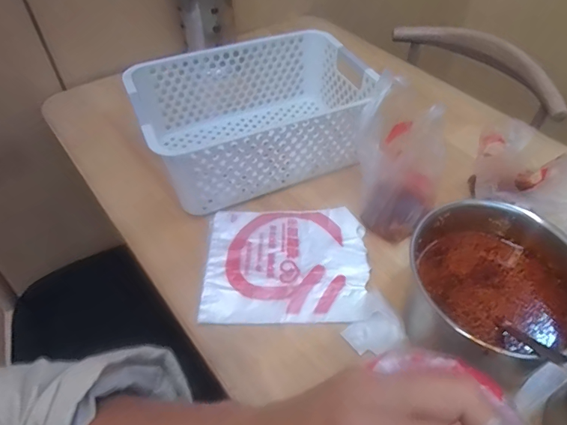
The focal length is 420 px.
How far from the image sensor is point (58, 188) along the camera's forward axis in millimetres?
753

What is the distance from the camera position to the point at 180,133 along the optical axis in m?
0.63

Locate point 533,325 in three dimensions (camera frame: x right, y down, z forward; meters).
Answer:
(0.222, 0.100, 0.364)

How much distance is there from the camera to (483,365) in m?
0.37

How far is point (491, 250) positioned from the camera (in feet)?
1.39

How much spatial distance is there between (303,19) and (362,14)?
186 mm

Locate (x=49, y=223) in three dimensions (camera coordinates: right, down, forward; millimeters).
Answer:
(-413, 18, 785)

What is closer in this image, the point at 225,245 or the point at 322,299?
the point at 322,299

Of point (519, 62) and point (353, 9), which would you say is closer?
point (519, 62)

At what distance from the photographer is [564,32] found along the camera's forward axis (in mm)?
1167

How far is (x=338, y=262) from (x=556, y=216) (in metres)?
0.26

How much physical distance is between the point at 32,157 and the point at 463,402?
71.0 centimetres

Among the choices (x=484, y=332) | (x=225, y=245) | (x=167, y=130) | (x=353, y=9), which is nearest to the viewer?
(x=484, y=332)

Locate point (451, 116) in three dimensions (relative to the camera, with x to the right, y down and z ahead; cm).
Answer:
(35.4, -20.2, 85.1)

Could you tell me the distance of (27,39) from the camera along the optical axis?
382mm

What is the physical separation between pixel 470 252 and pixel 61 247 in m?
0.72

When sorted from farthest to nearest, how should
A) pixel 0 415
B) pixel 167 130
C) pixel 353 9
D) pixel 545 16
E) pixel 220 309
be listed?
pixel 545 16
pixel 353 9
pixel 167 130
pixel 220 309
pixel 0 415

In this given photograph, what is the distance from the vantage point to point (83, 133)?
28.48 inches

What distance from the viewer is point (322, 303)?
1.485 ft

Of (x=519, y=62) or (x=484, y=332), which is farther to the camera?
(x=519, y=62)

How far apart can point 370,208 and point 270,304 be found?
0.17 meters

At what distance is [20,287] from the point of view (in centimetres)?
81.1

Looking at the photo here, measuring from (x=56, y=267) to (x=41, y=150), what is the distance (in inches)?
10.18
